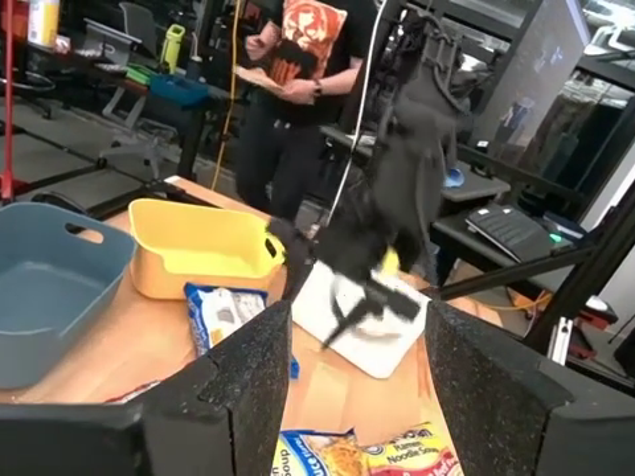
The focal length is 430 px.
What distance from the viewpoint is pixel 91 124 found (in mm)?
3497

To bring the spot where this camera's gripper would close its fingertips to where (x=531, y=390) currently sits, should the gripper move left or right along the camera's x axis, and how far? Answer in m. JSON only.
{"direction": "right", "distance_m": 0.021}

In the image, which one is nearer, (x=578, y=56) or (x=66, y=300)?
(x=66, y=300)

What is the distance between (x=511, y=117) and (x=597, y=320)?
7.577ft

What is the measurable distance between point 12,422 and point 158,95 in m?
2.23

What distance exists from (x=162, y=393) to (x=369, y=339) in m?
0.52

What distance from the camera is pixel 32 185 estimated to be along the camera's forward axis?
92.03 inches

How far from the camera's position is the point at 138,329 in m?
0.50

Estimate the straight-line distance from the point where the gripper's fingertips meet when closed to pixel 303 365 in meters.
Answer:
0.46

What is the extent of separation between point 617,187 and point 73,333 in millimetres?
3916

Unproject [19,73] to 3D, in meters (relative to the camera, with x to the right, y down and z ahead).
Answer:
(-2.333, -1.288, 3.328)

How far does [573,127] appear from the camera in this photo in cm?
331.9

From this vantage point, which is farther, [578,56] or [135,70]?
[135,70]

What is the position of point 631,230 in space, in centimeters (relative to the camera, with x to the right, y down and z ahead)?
(46.1, -1.1, 62.2)

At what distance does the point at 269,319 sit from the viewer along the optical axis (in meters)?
0.09

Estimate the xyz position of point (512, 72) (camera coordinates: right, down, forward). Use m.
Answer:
(0.459, -0.391, 1.005)

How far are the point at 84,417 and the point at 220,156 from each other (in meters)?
3.32

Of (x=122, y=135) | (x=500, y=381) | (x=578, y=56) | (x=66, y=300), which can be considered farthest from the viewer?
(x=122, y=135)

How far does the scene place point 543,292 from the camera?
3.287ft

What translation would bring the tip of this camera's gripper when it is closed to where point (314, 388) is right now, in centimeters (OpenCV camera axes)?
(-1.4, 16.2, 40.9)

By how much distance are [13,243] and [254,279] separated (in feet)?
0.94

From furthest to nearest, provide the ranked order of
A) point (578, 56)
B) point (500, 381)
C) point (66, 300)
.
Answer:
point (578, 56) > point (66, 300) > point (500, 381)

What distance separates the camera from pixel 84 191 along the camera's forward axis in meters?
2.49

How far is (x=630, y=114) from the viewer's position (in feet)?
10.51

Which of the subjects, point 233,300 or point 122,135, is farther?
point 122,135

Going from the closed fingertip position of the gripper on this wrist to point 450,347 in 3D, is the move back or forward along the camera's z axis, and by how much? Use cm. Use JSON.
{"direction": "back", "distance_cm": 2.1}

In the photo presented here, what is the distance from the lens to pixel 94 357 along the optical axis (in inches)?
17.48
